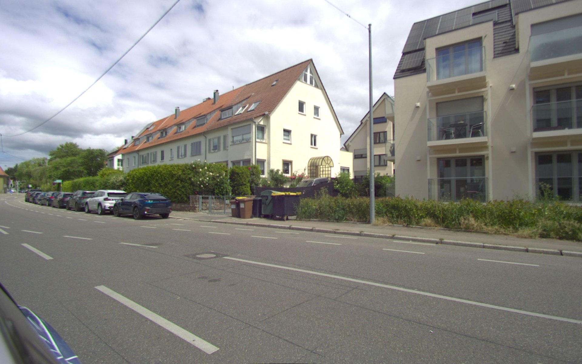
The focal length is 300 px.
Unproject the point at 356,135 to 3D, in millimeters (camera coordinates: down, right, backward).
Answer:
(-5714, 9123, -39199)

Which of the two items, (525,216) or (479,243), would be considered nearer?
(479,243)

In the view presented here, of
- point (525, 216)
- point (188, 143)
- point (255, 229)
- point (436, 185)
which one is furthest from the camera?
point (188, 143)

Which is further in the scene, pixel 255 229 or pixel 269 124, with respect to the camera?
pixel 269 124

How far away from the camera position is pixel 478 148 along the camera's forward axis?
14.2m

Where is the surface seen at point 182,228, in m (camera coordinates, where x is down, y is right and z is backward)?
(1.97, -4.47, -12.99)

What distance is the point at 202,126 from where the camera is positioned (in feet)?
115

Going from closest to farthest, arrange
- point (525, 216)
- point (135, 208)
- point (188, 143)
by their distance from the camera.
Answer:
point (525, 216)
point (135, 208)
point (188, 143)

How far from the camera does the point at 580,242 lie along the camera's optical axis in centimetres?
846

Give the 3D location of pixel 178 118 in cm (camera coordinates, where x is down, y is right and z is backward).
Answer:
(-938, -1653, -4656)

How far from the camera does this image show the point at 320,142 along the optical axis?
1224 inches

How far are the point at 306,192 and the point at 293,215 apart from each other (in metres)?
5.86

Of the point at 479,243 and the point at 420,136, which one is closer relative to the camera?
the point at 479,243

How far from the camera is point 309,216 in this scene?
46.9ft

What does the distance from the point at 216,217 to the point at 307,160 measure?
46.4 feet

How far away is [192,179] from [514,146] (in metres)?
17.8

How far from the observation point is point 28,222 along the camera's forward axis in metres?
14.6

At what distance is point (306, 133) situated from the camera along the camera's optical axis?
96.4 ft

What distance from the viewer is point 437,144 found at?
13840mm

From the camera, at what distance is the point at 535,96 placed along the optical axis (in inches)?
520

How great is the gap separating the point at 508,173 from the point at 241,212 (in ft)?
41.4

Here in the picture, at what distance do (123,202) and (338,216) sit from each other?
41.5 ft

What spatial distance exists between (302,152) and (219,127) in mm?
9171
